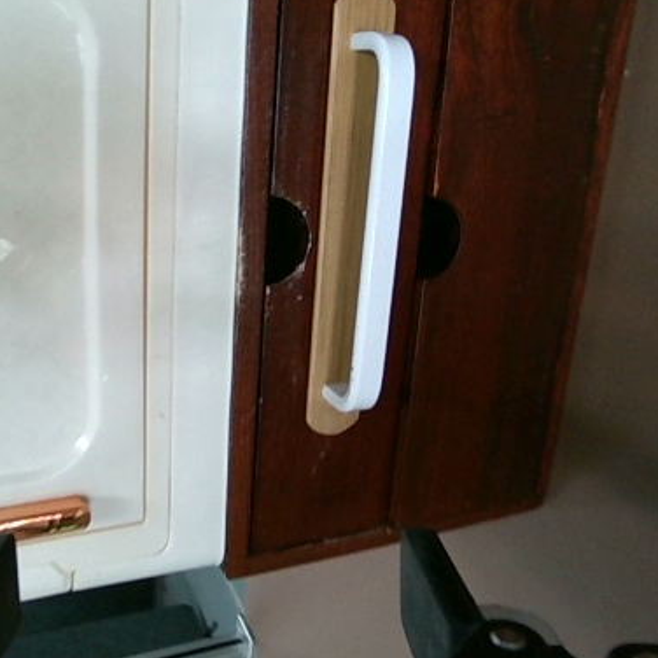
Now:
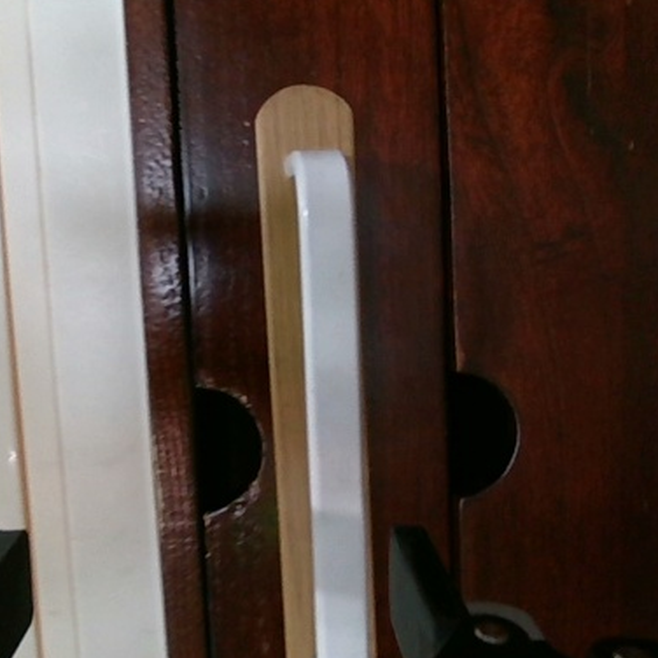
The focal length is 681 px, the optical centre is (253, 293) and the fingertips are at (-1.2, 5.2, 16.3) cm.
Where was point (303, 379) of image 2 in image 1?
[366, 195]
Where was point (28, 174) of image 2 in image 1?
[171, 19]
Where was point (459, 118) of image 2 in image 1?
[457, 23]
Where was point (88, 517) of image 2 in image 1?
[188, 286]
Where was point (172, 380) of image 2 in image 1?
[258, 189]
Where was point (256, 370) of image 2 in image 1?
[313, 186]
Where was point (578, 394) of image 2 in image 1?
[496, 217]
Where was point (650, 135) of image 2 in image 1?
[558, 52]
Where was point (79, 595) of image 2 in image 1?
[176, 344]
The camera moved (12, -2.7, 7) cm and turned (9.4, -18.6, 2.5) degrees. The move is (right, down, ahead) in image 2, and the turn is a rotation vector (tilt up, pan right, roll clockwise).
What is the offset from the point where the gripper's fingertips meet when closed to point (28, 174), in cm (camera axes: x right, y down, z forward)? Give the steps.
In image 1: (171, 19)
Lens distortion: small
With the camera's turn undone = (171, 19) rotated by (-9.4, 18.6, -2.5) degrees = (384, 139)
Shift in x = 384 − 28 = 356 px
Pixels from centre = 384 − 253 = 131 px
Depth = (focal length × move right − pixels from centre × move ahead) ÷ shift = (681 × 12 − 131 × 7) ÷ 356 = (8172 − 917) ÷ 356 = 7255 ÷ 356 = 20.4 cm
Right of the camera = (x − centre x) × depth ÷ focal length = (28 − 253) × 20.4 ÷ 681 = -6.7 cm
Down from the camera = (y − centre y) × depth ÷ focal length = (174 − 293) × 20.4 ÷ 681 = -3.6 cm
From the fingertips = (right, down, depth) − fingertips = (-6.7, -3.6, 20.4) − (-1.2, 5.2, 16.3) = (-5.5, -8.8, 4.1) cm
Between the fingers? no
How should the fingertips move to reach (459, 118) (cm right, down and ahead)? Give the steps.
In image 1: (457, 23)
Lens distortion: small
With the camera's turn undone = (457, 23) rotated by (-9.4, 18.6, -2.5) degrees = (702, 99)
Shift in x = 702 − 459 = 243 px
Pixels from centre = 702 − 253 = 449 px
Depth = (focal length × move right − pixels from centre × move ahead) ÷ shift = (681 × 12 − 449 × 7) ÷ 243 = (8172 − 3143) ÷ 243 = 5029 ÷ 243 = 20.7 cm
Right of the camera = (x − centre x) × depth ÷ focal length = (459 − 253) × 20.7 ÷ 681 = 6.3 cm
Down from the camera = (y − centre y) × depth ÷ focal length = (118 − 293) × 20.7 ÷ 681 = -5.3 cm
From the fingertips = (right, down, depth) − fingertips = (6.3, -5.3, 20.7) − (-1.2, 5.2, 16.3) = (7.5, -10.5, 4.4) cm
Between the fingers? no
